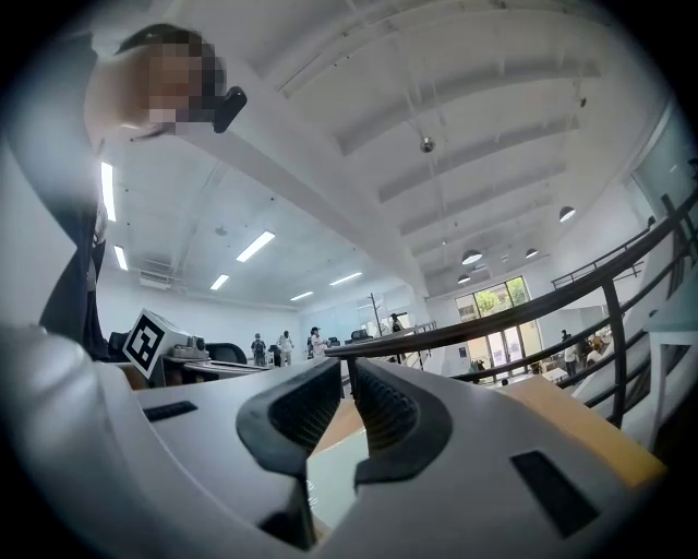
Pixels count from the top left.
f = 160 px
Q1. Identify whichever of the spot at pixel column 384, row 246 and the spot at pixel column 339, row 263 lies farther from the camera.
A1. The spot at pixel column 339, row 263.

Q2. Is it the spot at pixel column 405, row 200 or the spot at pixel column 407, row 176 that's closer to the camera?
A2. Going with the spot at pixel column 407, row 176.

Q3. Is the spot at pixel column 385, row 147 farther from the camera than the spot at pixel column 461, row 360?
A3. nope

Q4. What's the distance to the spot at pixel column 275, row 264 from the camera position?
A4. About 5.3 meters.

